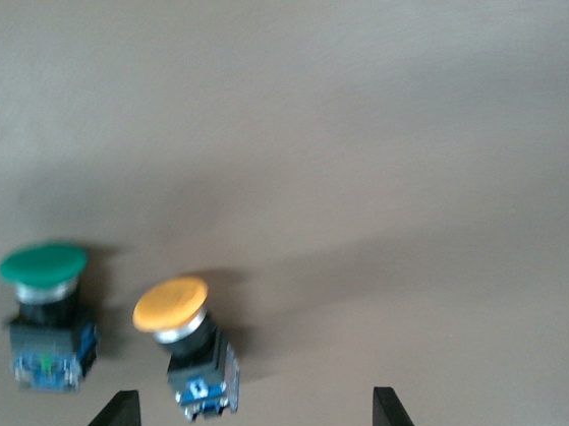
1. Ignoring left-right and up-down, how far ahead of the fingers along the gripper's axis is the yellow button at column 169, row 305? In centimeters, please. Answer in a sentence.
Along the gripper's pointing direction, the yellow button at column 169, row 305 lies ahead of the fingertips by 4.0 cm.
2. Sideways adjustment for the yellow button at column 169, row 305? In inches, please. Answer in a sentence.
Centering the tool tip on the yellow button at column 169, row 305 calls for a sideways translation of 1.9 in left.
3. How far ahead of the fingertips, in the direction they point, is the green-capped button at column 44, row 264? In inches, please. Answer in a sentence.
The approach depth from the fingertips to the green-capped button at column 44, row 264 is about 1.6 in.
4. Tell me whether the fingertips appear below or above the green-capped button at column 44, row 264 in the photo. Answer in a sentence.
The fingertips appear below the green-capped button at column 44, row 264 in the photo.
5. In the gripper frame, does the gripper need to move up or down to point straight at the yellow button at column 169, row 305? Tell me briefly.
The gripper should go up.
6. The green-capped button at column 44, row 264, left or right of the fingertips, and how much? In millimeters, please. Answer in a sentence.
Centering the tool tip on the green-capped button at column 44, row 264 calls for a sideways translation of 112 mm left.
